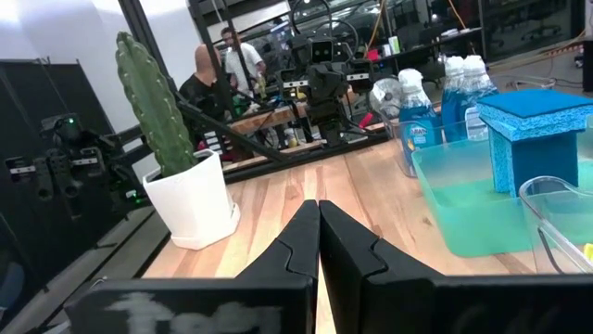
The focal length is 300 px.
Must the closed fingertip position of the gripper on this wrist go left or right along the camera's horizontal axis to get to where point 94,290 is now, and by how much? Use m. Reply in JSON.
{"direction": "left", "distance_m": 0.032}

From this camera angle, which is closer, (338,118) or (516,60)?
(338,118)

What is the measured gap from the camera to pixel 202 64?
2.161 metres

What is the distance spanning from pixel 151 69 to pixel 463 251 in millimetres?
508

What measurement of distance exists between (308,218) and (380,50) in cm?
423.4

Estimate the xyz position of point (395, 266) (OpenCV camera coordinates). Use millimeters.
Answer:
(20, 21, 61)

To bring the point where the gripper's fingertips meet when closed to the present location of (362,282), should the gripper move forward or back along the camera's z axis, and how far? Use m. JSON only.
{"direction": "back", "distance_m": 0.050}

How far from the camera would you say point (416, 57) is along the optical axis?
413.0 centimetres

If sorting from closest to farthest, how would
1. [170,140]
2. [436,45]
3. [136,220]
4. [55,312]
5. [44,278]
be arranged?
[170,140]
[55,312]
[44,278]
[136,220]
[436,45]

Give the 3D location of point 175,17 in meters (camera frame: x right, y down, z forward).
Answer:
(-1.405, -1.724, 3.504)

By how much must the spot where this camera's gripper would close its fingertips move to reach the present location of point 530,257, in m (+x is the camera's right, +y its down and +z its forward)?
(0.226, 0.075, 0.190)

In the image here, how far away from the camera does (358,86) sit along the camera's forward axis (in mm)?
594

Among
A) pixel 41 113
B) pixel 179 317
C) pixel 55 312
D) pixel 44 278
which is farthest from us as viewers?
pixel 41 113

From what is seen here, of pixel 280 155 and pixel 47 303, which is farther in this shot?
pixel 47 303

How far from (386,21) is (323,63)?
4.276 m

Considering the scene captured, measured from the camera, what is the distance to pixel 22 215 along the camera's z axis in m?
2.295

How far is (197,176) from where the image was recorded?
48.1 cm

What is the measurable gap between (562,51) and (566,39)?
18.7 centimetres

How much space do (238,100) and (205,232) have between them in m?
1.776

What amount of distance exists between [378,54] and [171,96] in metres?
3.857

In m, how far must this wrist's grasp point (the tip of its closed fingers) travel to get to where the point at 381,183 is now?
0.462

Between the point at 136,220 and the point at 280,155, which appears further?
the point at 136,220

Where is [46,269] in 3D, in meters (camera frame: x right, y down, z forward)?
(-1.989, 0.841, 2.382)

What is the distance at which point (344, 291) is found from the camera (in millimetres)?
74

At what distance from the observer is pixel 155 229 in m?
2.925

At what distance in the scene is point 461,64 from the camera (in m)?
0.525

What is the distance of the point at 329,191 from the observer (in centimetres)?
57.9
